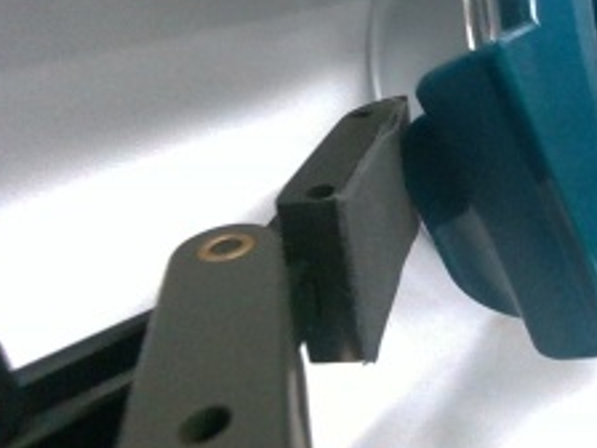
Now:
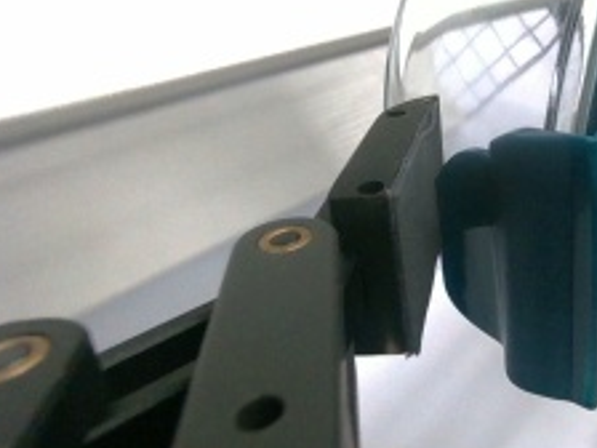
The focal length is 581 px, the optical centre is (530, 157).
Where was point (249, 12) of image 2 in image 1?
out of view
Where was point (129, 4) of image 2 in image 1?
out of view
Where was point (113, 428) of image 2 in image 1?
on the gripper
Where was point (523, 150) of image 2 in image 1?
moved
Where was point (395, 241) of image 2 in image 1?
on the gripper
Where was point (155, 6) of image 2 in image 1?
out of view
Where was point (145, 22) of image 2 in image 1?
out of view
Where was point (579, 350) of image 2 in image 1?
moved
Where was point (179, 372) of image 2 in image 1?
on the gripper
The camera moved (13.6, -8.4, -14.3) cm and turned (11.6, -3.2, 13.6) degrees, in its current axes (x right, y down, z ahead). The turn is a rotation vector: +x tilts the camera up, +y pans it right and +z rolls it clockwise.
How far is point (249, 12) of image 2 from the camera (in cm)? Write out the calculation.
In image 1: out of view, so can't triangulate
Depth ≈ 37.8 cm
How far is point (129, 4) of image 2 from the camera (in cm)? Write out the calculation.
In image 1: out of view, so can't triangulate
Depth ≈ 32.8 cm
